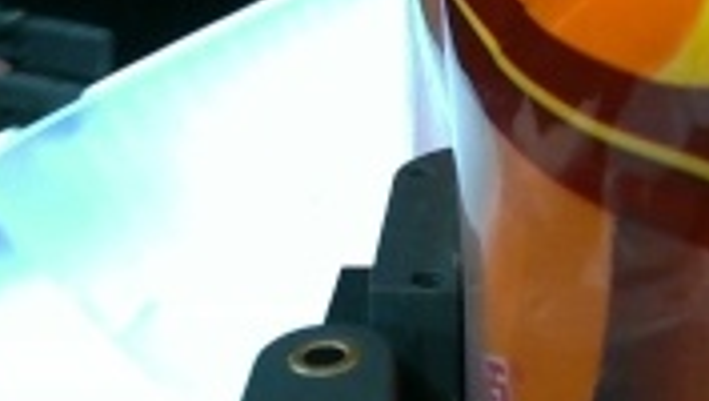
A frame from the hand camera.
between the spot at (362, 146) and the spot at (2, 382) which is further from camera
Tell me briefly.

Farther: the spot at (362, 146)

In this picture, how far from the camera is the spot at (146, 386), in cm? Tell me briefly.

35 cm, roughly.

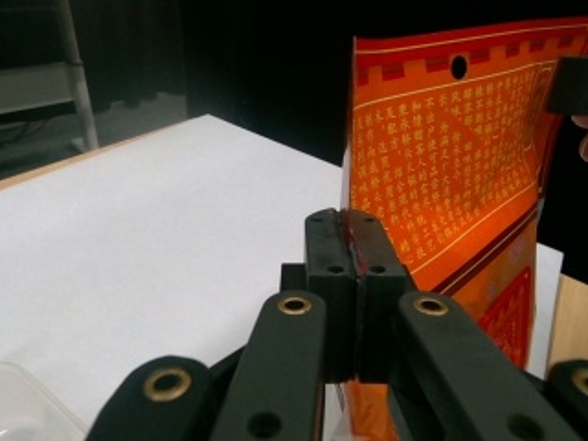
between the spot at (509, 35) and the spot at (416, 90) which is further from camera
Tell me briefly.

Farther: the spot at (509, 35)

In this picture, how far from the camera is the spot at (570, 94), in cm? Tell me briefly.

17 cm, roughly.

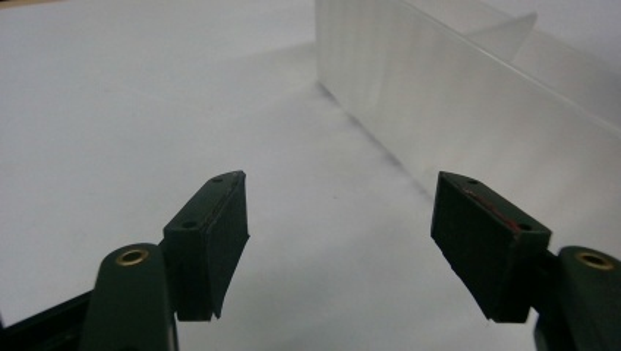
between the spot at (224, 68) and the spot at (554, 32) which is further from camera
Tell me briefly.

Farther: the spot at (554, 32)

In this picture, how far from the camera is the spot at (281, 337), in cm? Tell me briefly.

14 cm, roughly.

